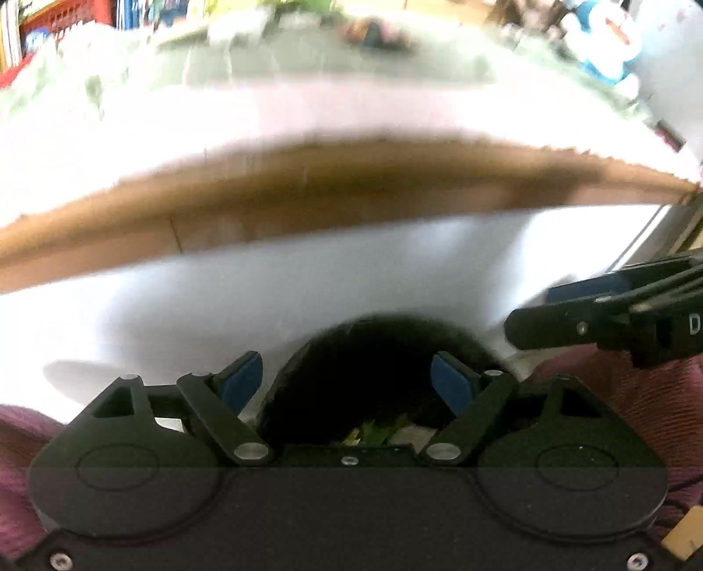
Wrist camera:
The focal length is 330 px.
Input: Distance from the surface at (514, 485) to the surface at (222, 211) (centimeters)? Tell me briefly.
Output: The surface at (222, 211) and the surface at (514, 485) sit about 15.9 centimeters from each other.
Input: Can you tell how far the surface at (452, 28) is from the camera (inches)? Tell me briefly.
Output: The surface at (452, 28) has a depth from the camera of 18.0 inches.
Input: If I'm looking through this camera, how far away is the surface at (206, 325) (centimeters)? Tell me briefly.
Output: The distance between the lens and the surface at (206, 325) is 27.3 centimeters.
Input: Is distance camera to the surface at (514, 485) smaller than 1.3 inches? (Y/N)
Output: N.
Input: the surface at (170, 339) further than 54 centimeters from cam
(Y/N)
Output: N.
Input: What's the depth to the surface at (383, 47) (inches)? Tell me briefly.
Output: Along the camera's viewing axis, the surface at (383, 47) is 8.6 inches out.
